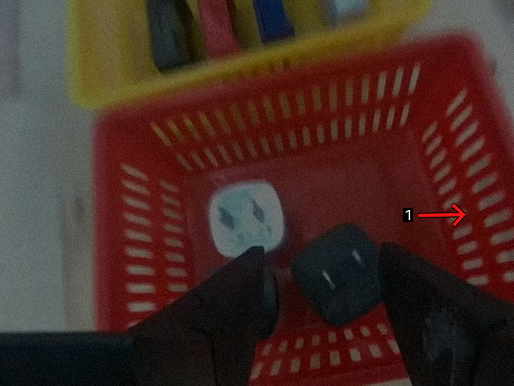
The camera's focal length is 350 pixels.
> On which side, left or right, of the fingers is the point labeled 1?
Right, as far as I can tell.
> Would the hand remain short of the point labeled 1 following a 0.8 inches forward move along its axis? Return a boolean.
true
